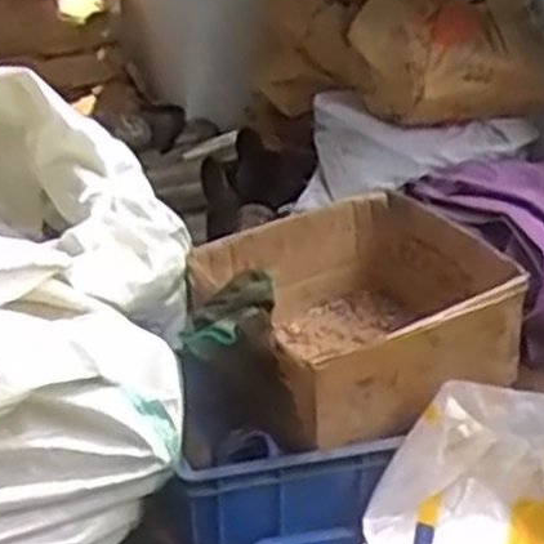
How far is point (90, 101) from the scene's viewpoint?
2128 mm

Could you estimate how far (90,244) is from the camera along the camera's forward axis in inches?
43.10

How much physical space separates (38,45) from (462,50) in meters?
1.094

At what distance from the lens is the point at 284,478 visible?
41.40 inches

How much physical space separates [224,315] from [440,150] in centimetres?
61.6

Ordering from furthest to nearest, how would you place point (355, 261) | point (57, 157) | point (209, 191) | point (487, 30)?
point (209, 191)
point (487, 30)
point (355, 261)
point (57, 157)

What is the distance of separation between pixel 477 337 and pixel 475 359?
0.033 meters

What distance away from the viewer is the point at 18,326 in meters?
0.962

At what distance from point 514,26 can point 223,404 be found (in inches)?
34.64

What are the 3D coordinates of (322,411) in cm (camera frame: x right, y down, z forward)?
(5.3, 14.6, 104.1)

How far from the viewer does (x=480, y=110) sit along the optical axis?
1598 millimetres

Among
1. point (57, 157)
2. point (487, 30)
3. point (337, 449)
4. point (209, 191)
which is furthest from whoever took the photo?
point (209, 191)

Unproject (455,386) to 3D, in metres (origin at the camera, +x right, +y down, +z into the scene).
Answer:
(0.196, 0.121, 1.056)

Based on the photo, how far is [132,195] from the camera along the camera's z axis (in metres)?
1.201

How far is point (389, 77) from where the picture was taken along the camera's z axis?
5.195 feet

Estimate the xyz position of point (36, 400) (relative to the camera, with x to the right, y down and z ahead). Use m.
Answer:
(-0.221, 0.121, 0.954)

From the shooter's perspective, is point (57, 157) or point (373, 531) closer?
point (373, 531)

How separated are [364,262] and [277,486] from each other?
1.188 ft

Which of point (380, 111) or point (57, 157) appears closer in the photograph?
point (57, 157)

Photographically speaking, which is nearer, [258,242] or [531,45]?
[258,242]

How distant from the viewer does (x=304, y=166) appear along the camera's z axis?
5.799ft

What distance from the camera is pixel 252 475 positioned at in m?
1.045

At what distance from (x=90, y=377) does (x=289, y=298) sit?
37.9 centimetres
